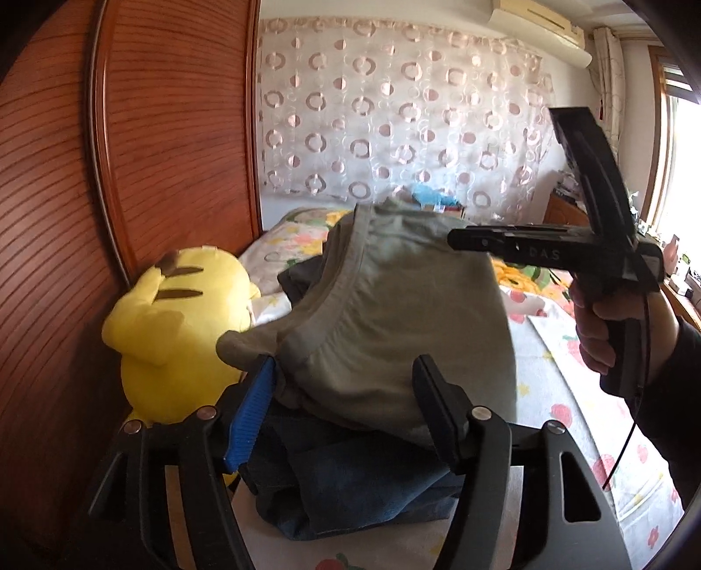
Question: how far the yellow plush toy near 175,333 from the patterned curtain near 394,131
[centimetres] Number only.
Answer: 175.9

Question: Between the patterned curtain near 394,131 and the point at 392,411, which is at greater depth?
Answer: patterned curtain near 394,131

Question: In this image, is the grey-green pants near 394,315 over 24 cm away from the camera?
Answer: no

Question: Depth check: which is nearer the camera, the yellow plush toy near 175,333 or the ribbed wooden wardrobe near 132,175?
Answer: yellow plush toy

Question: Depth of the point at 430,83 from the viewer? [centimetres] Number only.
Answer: 129.3

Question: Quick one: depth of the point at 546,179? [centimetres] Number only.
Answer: 148.8

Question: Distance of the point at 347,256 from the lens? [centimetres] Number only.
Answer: 17.4

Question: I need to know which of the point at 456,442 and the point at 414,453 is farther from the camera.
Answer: point at 414,453

